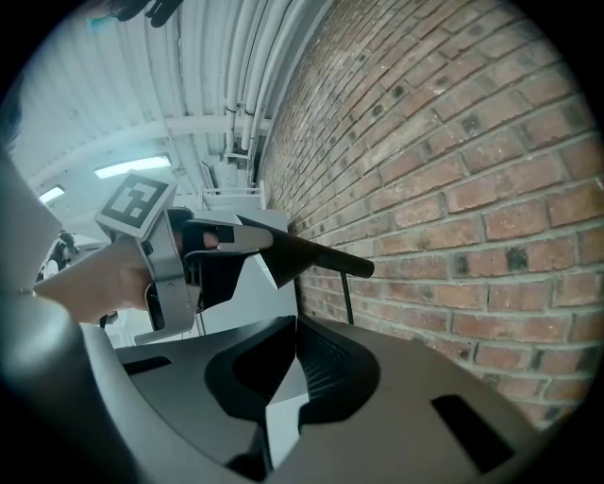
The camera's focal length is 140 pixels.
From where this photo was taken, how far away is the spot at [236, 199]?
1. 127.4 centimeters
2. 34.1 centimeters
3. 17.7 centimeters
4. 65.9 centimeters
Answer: 1. 127.4 centimeters
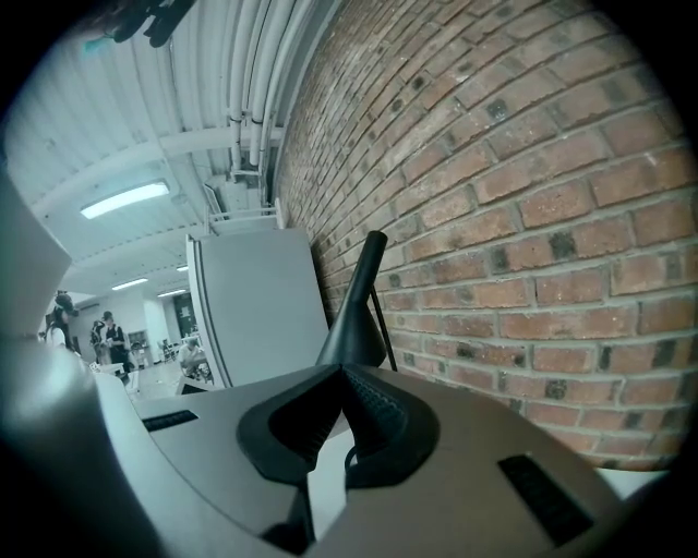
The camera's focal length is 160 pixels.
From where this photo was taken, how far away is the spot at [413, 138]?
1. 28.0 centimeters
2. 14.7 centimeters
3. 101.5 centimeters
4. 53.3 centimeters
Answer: 1. 28.0 centimeters
